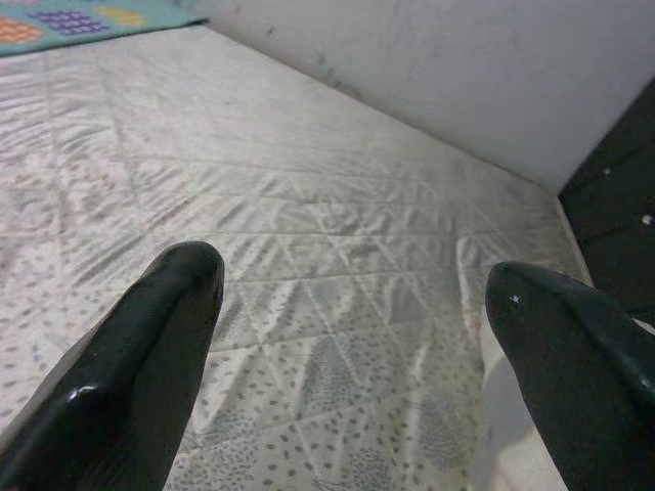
How far does the camera sit from the surface at x=363, y=448? I need it in mm. Don't use digits.
four hundred forty-six millimetres
Quick one: depth of the surface at x=45, y=30? I need it in mm. Don't use digits.
eight hundred ninety-two millimetres
How far does the surface at x=45, y=30 sit from the surface at x=296, y=220? I need it in mm. Don't use digits.
seven hundred seventeen millimetres
How far does the camera sit from the surface at x=73, y=309? I need it in mm. Don't use digits.
four hundred forty-four millimetres
is the surface at x=409, y=188 nearer to camera compared to the surface at x=438, y=449
True or false?
false
For this image, is the surface at x=445, y=393 less than 390 millimetres away from the camera? True or false?
false
